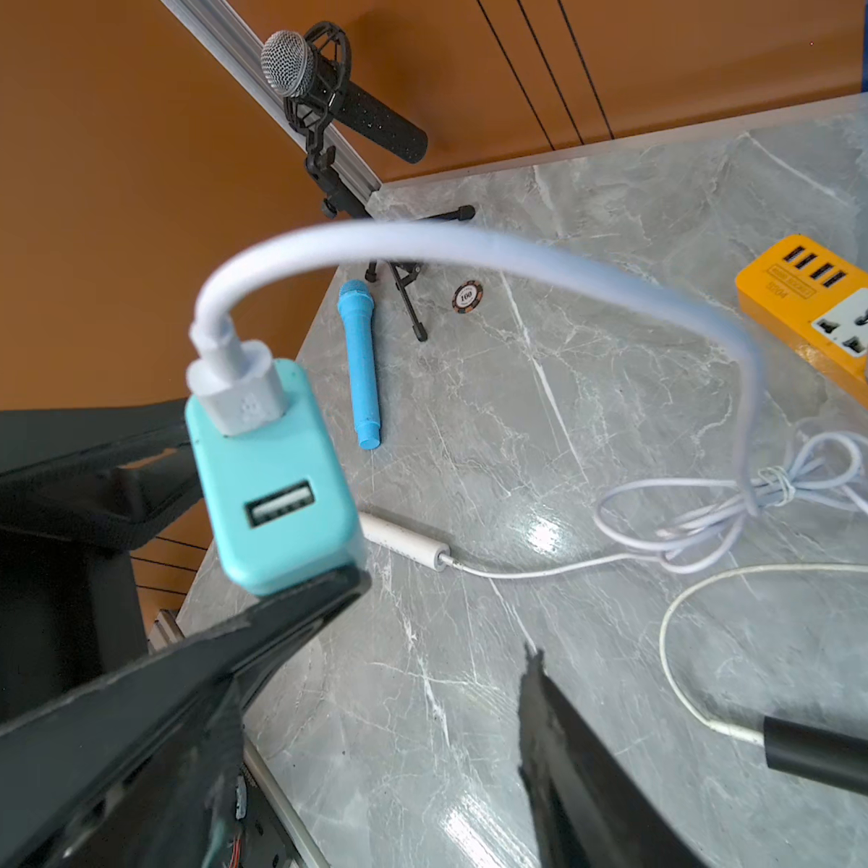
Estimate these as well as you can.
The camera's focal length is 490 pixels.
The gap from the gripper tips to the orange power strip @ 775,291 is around 15.4in.
